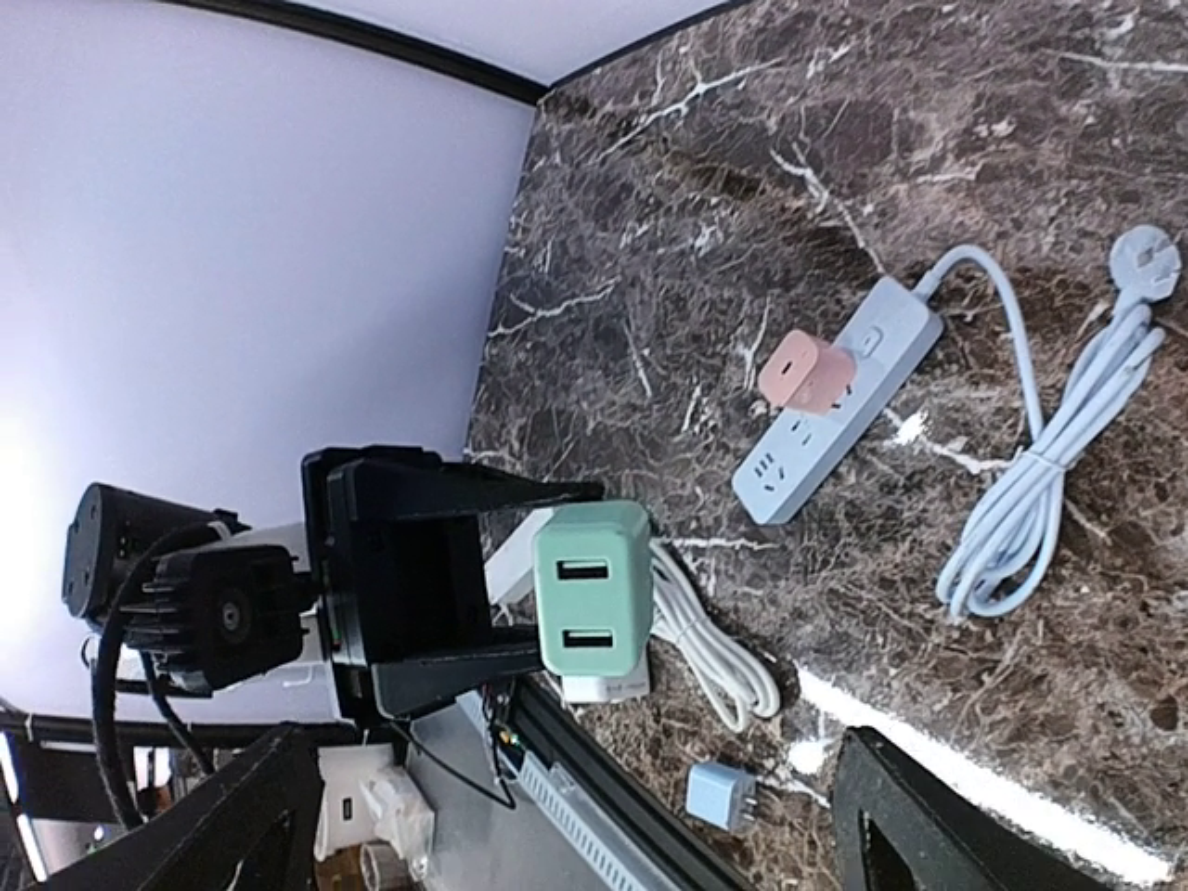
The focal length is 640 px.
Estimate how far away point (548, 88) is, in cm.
83.3
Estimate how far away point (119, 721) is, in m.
0.678
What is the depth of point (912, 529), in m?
0.332
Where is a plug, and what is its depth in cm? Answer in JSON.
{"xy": [719, 797], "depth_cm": 38.9}
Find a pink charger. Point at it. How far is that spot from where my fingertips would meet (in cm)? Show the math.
Where the fingertips would meet: pixel (579, 770), depth ≈ 9.4 cm
Pink charger: pixel (806, 375), depth ≈ 32.9 cm
Forward = object depth - fingertip depth = 32.9 - 9.4 = 23.5 cm
Right of the fingertips ≈ 12.4 cm
Down from the fingertips ≈ -9.1 cm
Straight-line distance = √(forward² + right² + down²) = √(23.5² + 12.4² + (-9.1)²) = 28.1 cm
